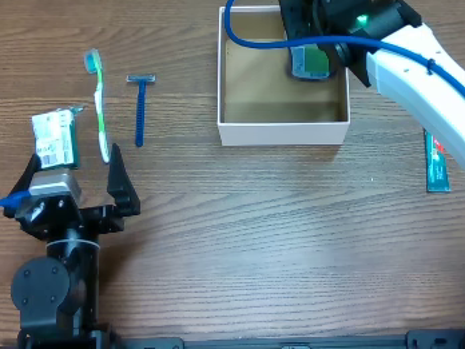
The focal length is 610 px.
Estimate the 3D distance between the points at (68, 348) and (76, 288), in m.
0.075
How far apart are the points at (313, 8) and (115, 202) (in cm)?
31.9
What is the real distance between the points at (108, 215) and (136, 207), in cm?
5.0
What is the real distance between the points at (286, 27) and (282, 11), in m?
0.021
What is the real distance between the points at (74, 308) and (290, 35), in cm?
39.5
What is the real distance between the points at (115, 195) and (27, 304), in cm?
16.1
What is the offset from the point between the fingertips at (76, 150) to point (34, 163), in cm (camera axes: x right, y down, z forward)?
-4.7, 1.5, -1.5
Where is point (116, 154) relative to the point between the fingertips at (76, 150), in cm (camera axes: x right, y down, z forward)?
5.4, 0.4, -1.7
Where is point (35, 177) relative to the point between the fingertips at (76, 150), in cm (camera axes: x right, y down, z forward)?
-5.0, 3.3, -0.3
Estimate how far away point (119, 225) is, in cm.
72.1
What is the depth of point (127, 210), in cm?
73.5
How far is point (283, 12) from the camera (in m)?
0.749
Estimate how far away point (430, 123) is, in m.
0.538
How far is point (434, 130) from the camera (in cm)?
53.8
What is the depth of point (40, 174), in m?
0.755
